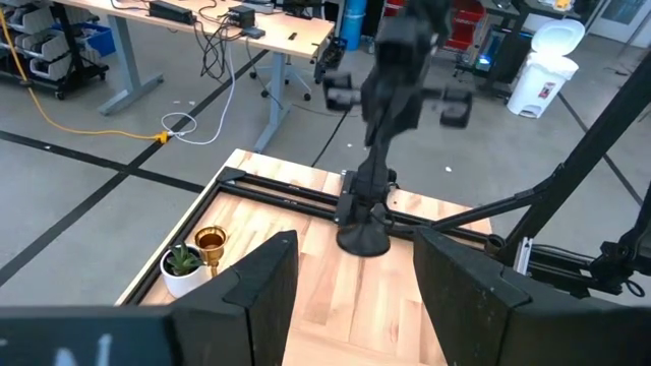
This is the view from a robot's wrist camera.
From where the picture was taken, the surface at (554, 139) is about 330 centimetres away.
From where the picture was taken, the surface at (30, 179) is about 187 centimetres away.
From where the picture was taken, the surface at (6, 192) is about 178 centimetres away.
From where the picture was taken, the surface at (608, 85) is about 456 centimetres away.
From where the picture was taken, the surface at (558, 104) is about 406 centimetres away.
